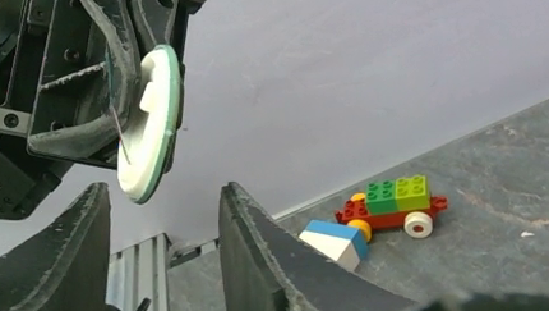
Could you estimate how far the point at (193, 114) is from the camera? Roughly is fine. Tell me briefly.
The estimated depth of the point at (193, 114) from the camera is 75 centimetres.

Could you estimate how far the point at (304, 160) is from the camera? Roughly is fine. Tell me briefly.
The estimated depth of the point at (304, 160) from the camera is 81 centimetres.

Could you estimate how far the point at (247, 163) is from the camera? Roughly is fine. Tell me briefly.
The estimated depth of the point at (247, 163) from the camera is 79 centimetres.

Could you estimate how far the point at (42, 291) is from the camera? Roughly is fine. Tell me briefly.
The estimated depth of the point at (42, 291) from the camera is 7 centimetres.

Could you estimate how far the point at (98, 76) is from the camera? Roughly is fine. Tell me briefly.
The estimated depth of the point at (98, 76) from the camera is 18 centimetres.

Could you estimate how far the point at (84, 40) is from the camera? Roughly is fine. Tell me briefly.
The estimated depth of the point at (84, 40) from the camera is 21 centimetres.

